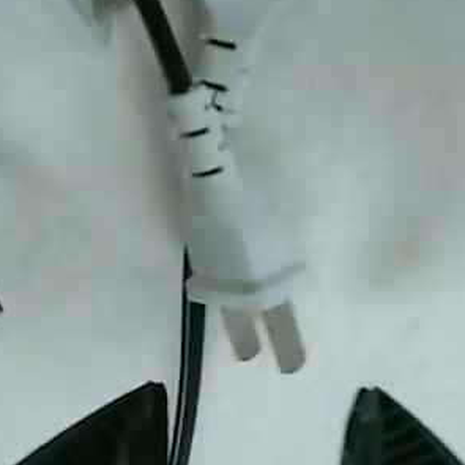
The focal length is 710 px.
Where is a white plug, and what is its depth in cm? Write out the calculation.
Location: (246, 268)
Endpoints: (176, 151), (294, 371)
Apparent size = sqrt((294 - 176)^2 + (371 - 151)^2) = 250 px
Real size: about 5.1 cm
Distance = focal length * real size / apparent size = 710 * 5.1 / 250 = 14.5 cm
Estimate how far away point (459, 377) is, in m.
0.143
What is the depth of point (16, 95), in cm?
13.3
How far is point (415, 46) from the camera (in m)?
0.119
